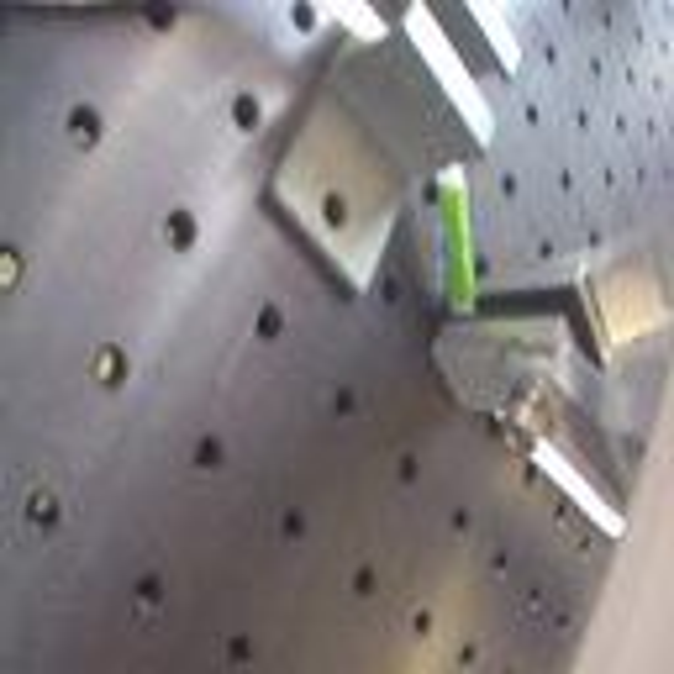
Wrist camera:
pixel (197, 423) depth: 11.0 cm
pixel (518, 107) range from camera: 16.9 cm
distance camera to pixel (186, 608): 10.8 cm
